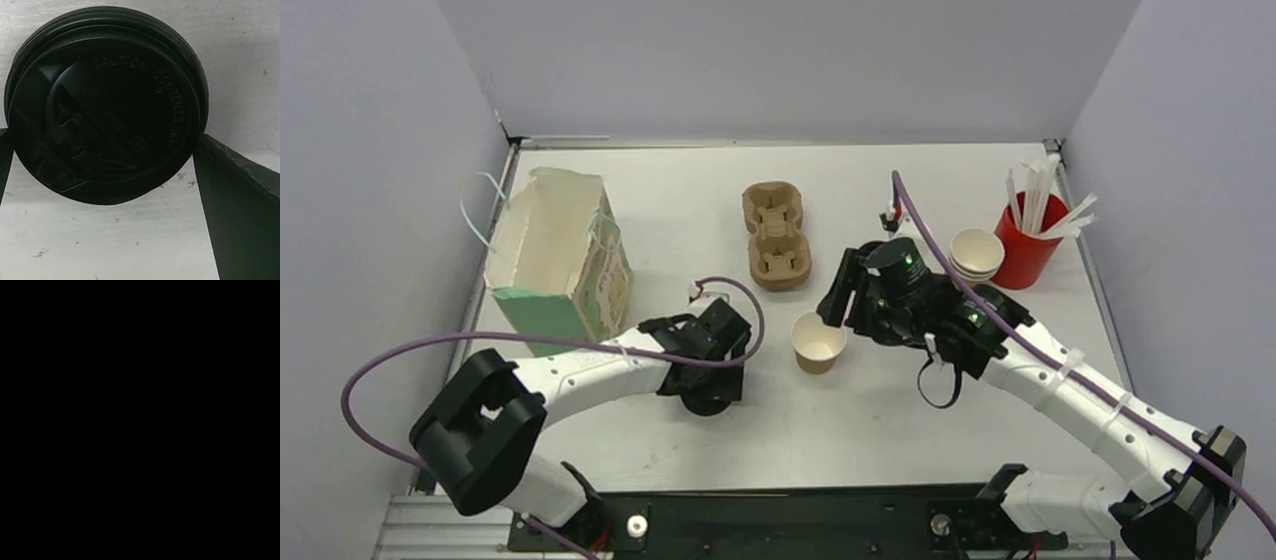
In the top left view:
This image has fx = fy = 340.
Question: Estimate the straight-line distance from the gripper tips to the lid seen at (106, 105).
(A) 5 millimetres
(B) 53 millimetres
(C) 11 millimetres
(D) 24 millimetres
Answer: (D) 24 millimetres

